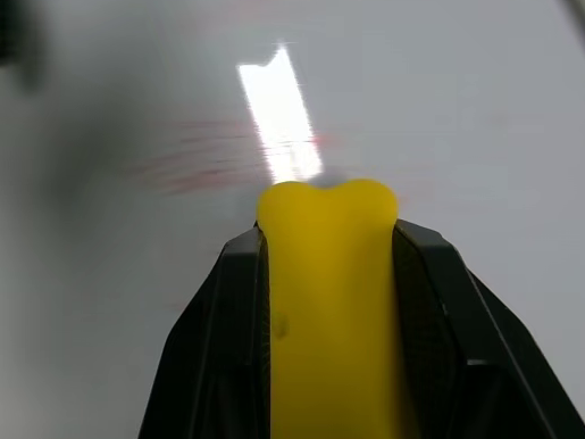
Looking through the camera, the yellow eraser at [327, 328] is about 86 mm away.
The estimated distance from the yellow eraser at [327, 328] to the point at [352, 191] is 29 mm.
The distance between the camera and the point at [369, 366] comes out to 83 mm.
Measured from the camera, the point at [349, 284] is 90 mm away.
